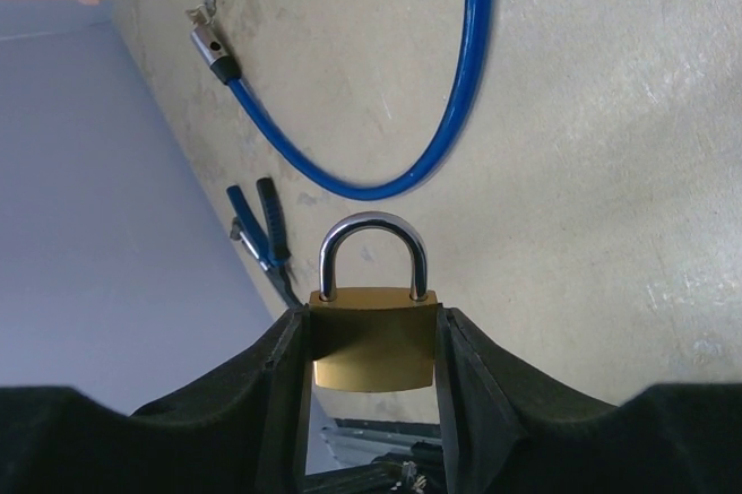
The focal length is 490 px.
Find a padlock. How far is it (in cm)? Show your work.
Position in the image: (372, 321)
Opposite edges: (309, 301), (437, 301)
Span in pixels = 437 - 309 = 128 px
Physical span ≈ 3.7 cm
Depth = focal length * physical span / span in pixels = 490 * 3.7 / 128 = 14.2 cm
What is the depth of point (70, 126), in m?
0.714
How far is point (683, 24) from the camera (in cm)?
19.6
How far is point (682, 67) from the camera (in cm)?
20.2
